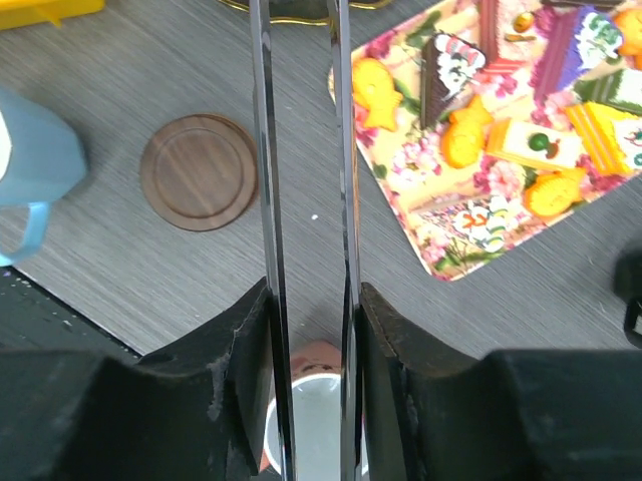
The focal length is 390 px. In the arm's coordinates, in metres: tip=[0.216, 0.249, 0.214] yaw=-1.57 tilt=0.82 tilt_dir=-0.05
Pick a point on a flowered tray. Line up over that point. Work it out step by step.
Flowered tray: at (453, 245)
Going straight down, the gripper lands at: (306, 248)
Gap right in the image: about 0.133 m
Gap up in the image: about 0.003 m
Image right, in the arm's axes = (cos(yaw), sin(yaw)) = (cos(-1.57), sin(-1.57)) = (0.001, -1.000)
Image up, in the arm's axes = (-sin(yaw), cos(yaw)) = (1.000, 0.001)
Move = gap right * image right + gap up * image up = 0.133 * (0.001, -1.000) + 0.003 * (1.000, 0.001) = (0.003, -0.133) m
Target = tip + move = (0.216, 0.249) + (0.003, -0.133) = (0.219, 0.116) m
Length of the move = sqrt(0.003^2 + (-0.133)^2) = 0.133 m
Lined up before the move (within 0.02 m)? 0.133 >= 0.02, so no
